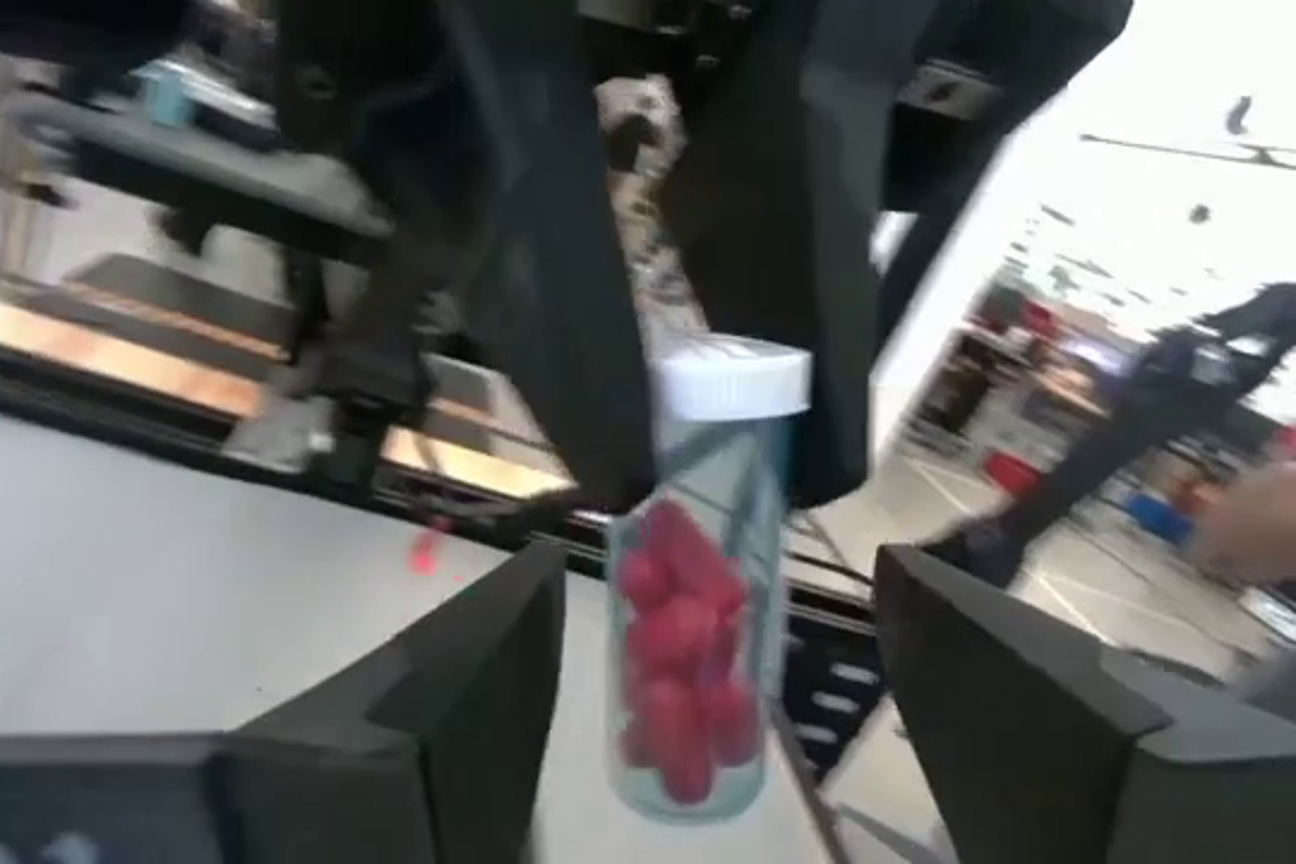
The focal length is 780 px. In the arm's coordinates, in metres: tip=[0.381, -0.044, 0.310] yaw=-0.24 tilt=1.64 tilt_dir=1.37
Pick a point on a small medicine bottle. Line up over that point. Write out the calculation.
Small medicine bottle: pixel (690, 649)
Going straight down, the gripper lands at: (724, 574)
Offset right in the picture ~ -0.001 m
Offset up in the picture ~ -0.006 m
Picture right, in the arm's axes = (cos(yaw), sin(yaw)) = (cos(-0.24), sin(-0.24)) = (0.971, -0.238)
Picture up, in the arm's axes = (-sin(yaw), cos(yaw)) = (0.238, 0.971)
Move = offset right * picture right + offset up * picture up = -0.001 * (0.971, -0.238) + (-0.006) * (0.238, 0.971) = (-0.002, -0.006) m
Goal = tip + move = (0.381, -0.044) + (-0.002, -0.006) = (0.379, -0.050) m
Length of the move = sqrt((-0.002)**2 + (-0.006)**2) = 0.006 m
Lined up before the move (within 0.02 m)? 0.006 < 0.02, so yes
